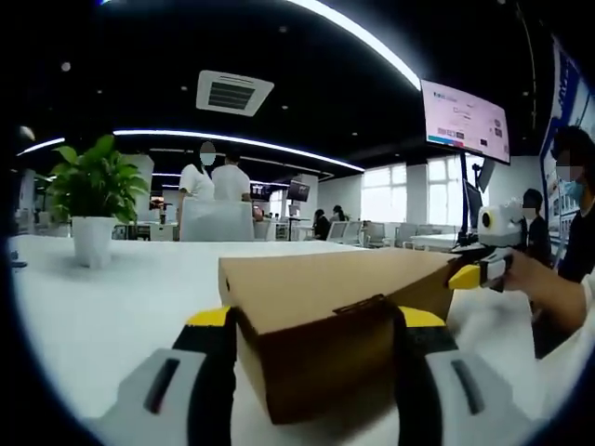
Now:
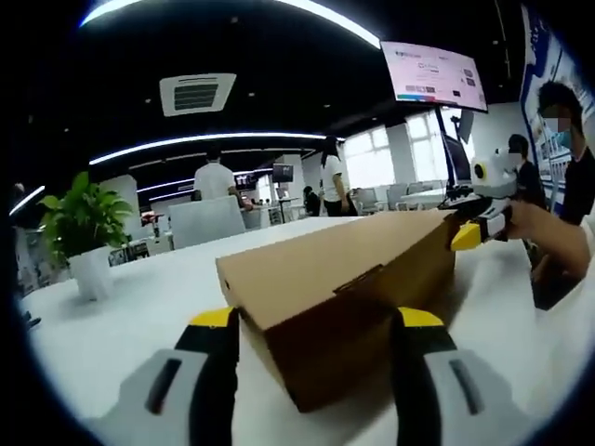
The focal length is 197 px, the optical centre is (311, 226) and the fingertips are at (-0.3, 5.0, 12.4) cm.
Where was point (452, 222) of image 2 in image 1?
[454, 265]
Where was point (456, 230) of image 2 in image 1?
[456, 271]
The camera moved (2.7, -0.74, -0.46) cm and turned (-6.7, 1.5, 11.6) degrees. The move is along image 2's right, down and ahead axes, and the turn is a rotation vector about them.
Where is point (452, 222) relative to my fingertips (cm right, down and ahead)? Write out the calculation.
Match in image 1: (454, 265)
Lens distortion: too large to triangulate
Estimated depth ≈ 21.4 cm
Right of the camera ≈ 18.8 cm
Down from the camera ≈ -0.5 cm
Offset = (right, down, depth) - fingertips = (18.8, -0.5, 21.4) - (-0.3, 5.0, 12.4) = (19.1, -5.5, 9.0) cm
Between the fingers? no
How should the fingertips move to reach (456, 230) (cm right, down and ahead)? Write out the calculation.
Match in image 1: (456, 271)
Lens distortion: too large to triangulate
Estimated depth ≈ 22.9 cm
Right of the camera ≈ 20.9 cm
Down from the camera ≈ 0.7 cm
Offset = (right, down, depth) - fingertips = (20.9, 0.7, 22.9) - (-0.3, 5.0, 12.4) = (21.2, -4.3, 10.5) cm
Between the fingers? no
